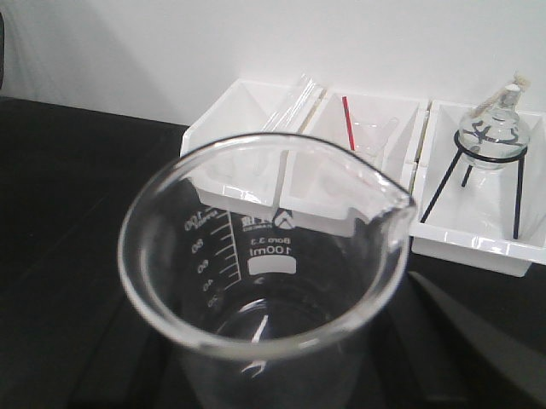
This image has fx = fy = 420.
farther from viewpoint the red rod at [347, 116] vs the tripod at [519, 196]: The red rod
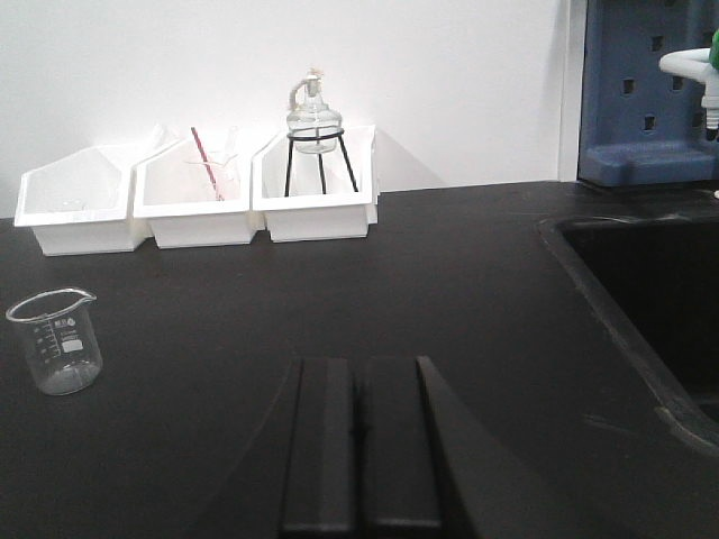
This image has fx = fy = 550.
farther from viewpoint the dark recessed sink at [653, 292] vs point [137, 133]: Point [137, 133]
